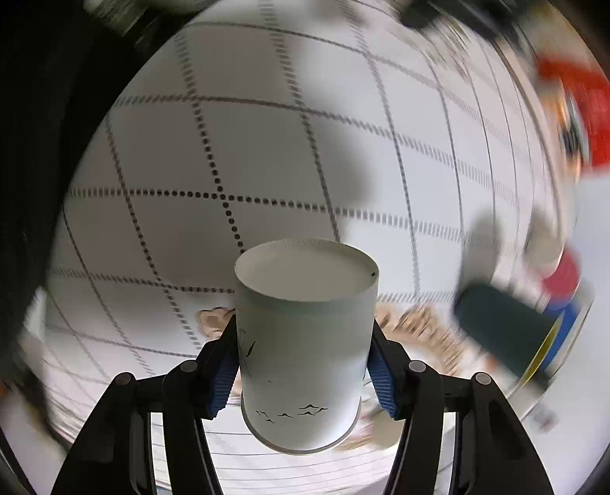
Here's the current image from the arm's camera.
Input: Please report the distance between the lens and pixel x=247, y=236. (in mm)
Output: 132 mm
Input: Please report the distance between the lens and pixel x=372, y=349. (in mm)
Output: 94 mm
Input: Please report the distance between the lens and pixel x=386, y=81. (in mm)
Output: 124 mm
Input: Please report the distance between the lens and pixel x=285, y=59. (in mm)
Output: 108 mm
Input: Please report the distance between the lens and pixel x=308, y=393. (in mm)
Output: 77 mm
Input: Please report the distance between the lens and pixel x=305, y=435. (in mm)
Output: 83 mm
